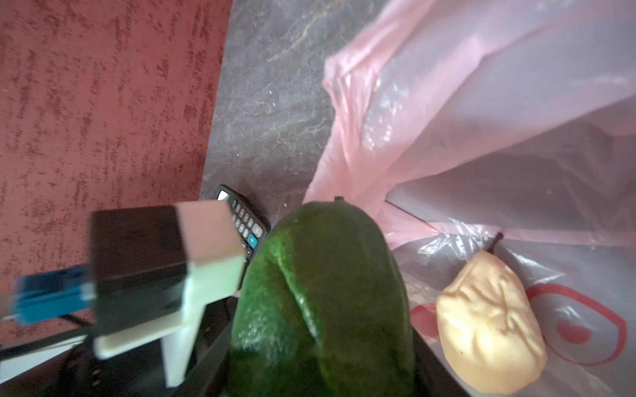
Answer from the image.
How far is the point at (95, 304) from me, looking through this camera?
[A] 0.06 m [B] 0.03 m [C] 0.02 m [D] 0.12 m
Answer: A
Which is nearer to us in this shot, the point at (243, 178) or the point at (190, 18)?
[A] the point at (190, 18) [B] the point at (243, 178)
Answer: B
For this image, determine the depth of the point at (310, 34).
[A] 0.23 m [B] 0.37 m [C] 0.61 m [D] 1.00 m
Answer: B
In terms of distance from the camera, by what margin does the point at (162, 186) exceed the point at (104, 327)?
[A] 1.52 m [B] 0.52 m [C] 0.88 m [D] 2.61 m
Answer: B
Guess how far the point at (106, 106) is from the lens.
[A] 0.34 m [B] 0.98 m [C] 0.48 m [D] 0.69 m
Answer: C
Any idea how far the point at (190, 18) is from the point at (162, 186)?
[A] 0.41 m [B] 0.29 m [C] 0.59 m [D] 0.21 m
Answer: A
